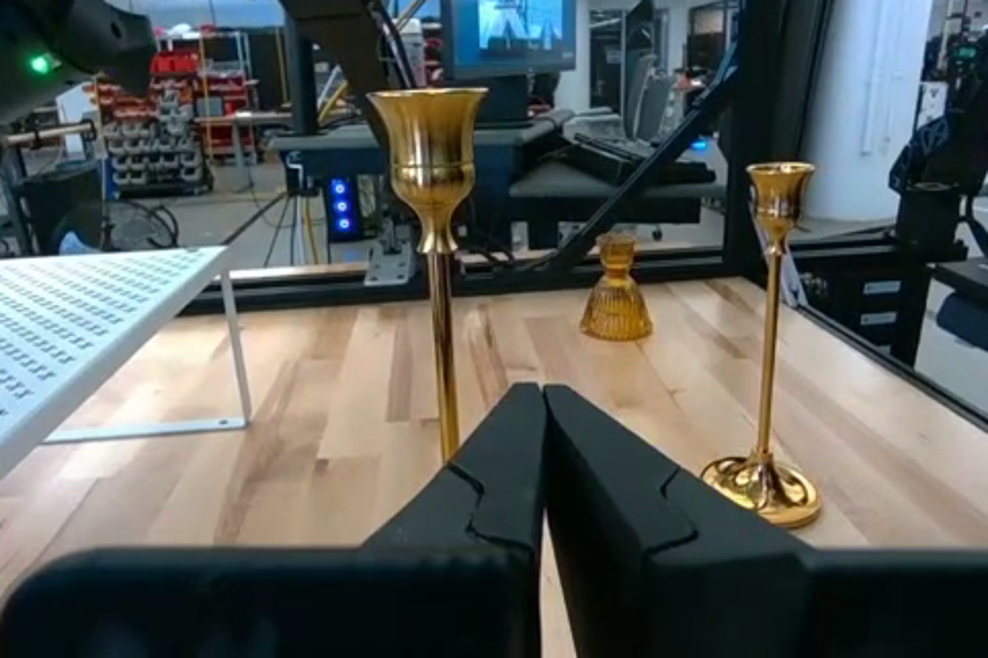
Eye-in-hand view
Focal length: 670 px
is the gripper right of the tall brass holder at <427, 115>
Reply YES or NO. YES
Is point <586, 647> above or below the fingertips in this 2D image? below
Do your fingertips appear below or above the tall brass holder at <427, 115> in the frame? below
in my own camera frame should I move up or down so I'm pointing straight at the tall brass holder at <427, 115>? up
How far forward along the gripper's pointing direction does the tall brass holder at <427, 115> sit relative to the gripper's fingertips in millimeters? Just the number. 89
